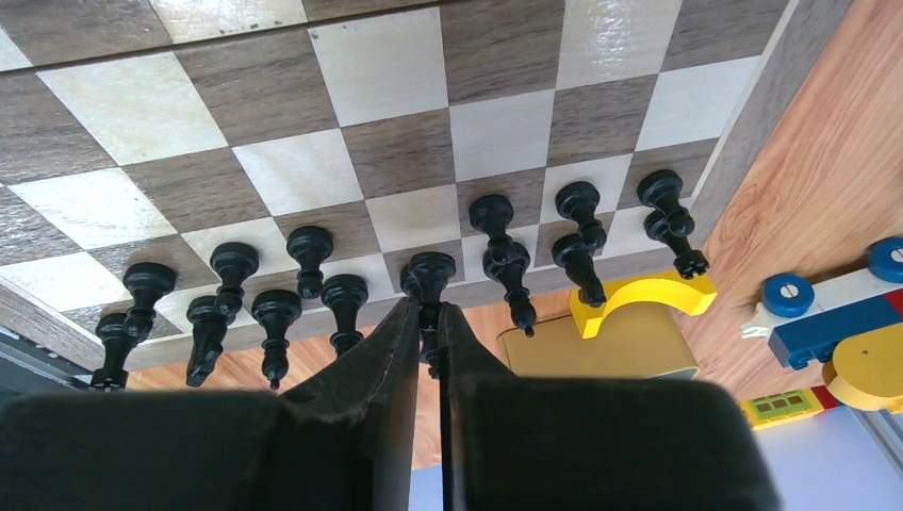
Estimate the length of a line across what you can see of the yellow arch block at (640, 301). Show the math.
Real size: about 7.9 cm
Endpoints: (573, 316), (713, 285)
Size in the image = sqrt((713 - 573)^2 + (316 - 285)^2) = 143 px
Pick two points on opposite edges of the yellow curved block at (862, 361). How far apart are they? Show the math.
Real size: about 4.6 cm
Endpoints: (862, 333), (862, 409)
Size in the image = 409 - 333 = 76 px
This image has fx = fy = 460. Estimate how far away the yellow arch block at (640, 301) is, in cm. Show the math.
Depth = focal length * real size / size in the image = 460 * 7.9 / 143 = 25.4 cm
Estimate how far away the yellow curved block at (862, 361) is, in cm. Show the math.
Depth = focal length * real size / size in the image = 460 * 4.6 / 76 = 27.8 cm
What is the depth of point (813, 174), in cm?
22.2
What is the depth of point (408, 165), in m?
0.142
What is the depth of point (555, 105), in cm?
13.3
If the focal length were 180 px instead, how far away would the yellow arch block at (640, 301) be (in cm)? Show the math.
Depth = focal length * real size / size in the image = 180 * 7.9 / 143 = 9.9 cm
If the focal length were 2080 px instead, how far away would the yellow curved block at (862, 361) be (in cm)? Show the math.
Depth = focal length * real size / size in the image = 2080 * 4.6 / 76 = 125.9 cm
